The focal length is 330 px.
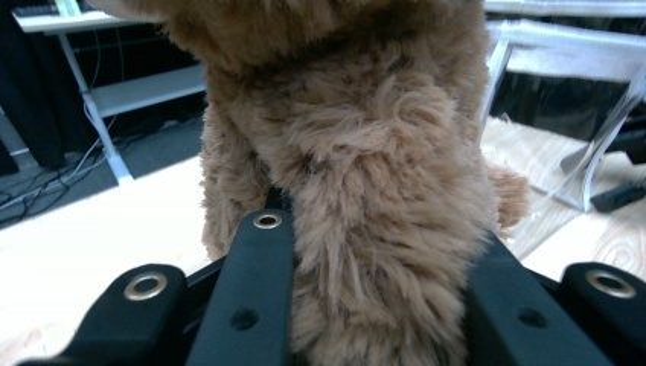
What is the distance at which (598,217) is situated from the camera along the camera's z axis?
0.36 m

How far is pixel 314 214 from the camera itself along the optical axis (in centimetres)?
7.1

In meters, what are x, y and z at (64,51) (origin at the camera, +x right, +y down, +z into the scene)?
(-1.131, -0.579, 1.440)

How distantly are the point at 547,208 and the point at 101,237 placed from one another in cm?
49.8

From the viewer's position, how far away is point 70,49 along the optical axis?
144.0 centimetres

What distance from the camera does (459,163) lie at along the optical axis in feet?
0.23

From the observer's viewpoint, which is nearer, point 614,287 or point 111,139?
point 614,287

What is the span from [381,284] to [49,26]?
154.9 centimetres

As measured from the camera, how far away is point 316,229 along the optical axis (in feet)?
0.23

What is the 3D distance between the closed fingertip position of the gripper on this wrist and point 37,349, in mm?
284

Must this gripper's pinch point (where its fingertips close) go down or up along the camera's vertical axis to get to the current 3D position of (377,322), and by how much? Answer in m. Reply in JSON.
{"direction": "down", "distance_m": 0.020}

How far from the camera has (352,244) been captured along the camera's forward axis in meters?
0.07

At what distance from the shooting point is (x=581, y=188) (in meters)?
0.39

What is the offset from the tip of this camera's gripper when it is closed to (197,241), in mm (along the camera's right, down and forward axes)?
(-139, 55, 228)

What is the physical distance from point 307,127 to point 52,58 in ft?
6.18

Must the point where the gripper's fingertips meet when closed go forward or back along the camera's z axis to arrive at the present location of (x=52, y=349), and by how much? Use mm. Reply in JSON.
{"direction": "forward", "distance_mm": 132}

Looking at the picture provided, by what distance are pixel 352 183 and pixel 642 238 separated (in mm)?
417

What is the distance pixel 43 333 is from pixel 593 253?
0.49 m

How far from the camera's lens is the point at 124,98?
5.598 feet

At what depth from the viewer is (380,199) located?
0.224ft

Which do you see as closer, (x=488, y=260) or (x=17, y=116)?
(x=488, y=260)

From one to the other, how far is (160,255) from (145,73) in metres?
1.77

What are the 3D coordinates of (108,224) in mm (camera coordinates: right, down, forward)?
(-236, 47, 364)

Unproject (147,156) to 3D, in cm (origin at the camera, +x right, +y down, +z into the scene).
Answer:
(-95.2, -14.3, 179.1)

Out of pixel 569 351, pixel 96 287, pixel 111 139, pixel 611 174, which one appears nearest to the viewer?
pixel 569 351

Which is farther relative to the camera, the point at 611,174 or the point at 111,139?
the point at 111,139

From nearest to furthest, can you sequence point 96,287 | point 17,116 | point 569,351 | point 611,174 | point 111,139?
1. point 569,351
2. point 96,287
3. point 611,174
4. point 17,116
5. point 111,139
